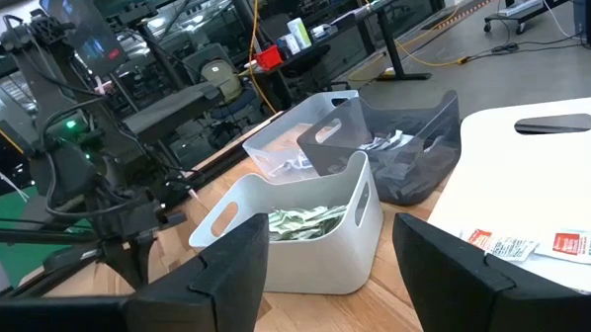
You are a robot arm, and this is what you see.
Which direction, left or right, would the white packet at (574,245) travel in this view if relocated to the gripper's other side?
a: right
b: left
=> b: left
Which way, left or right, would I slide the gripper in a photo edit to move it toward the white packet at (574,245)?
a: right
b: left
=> a: right
